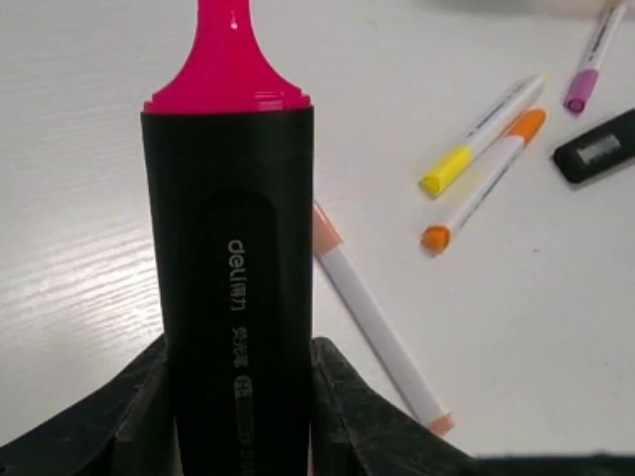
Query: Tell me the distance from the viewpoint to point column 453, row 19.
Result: About 0.404 m.
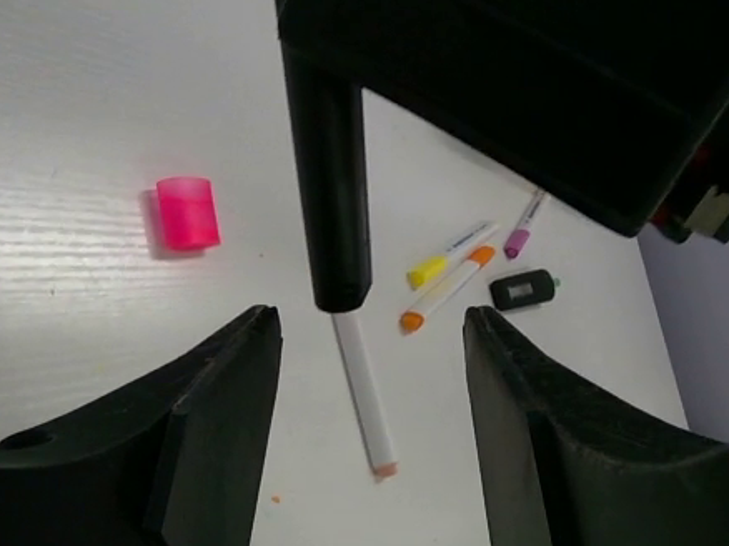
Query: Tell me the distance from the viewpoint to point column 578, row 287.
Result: About 0.601 m.
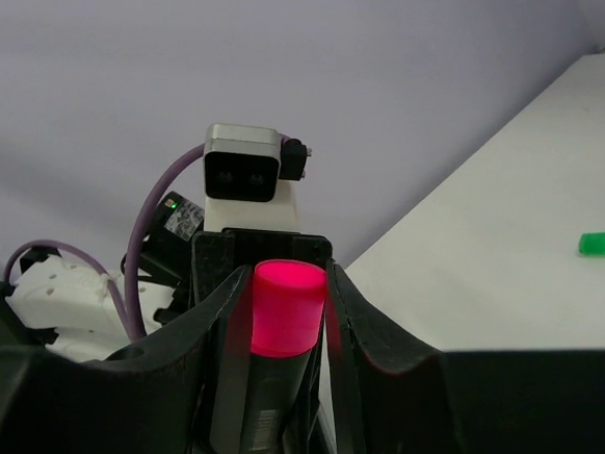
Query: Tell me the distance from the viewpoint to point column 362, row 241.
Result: About 0.775 m.
